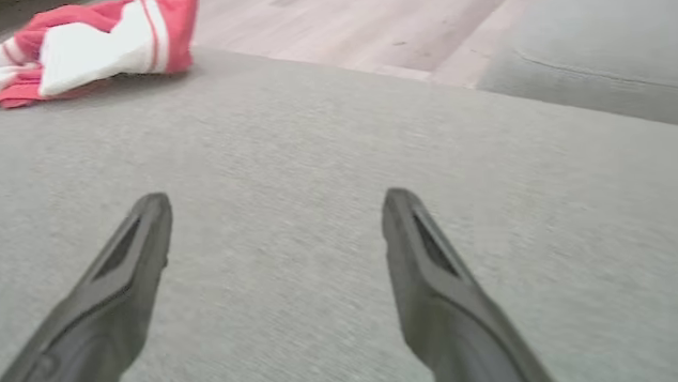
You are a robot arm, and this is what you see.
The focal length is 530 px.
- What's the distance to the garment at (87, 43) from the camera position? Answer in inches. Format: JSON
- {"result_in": 16.3}
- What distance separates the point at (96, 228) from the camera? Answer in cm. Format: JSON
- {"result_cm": 27.6}
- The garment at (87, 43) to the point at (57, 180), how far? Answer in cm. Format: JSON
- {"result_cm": 15.4}
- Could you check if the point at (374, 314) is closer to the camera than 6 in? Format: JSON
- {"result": false}
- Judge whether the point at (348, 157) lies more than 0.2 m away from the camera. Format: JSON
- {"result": true}
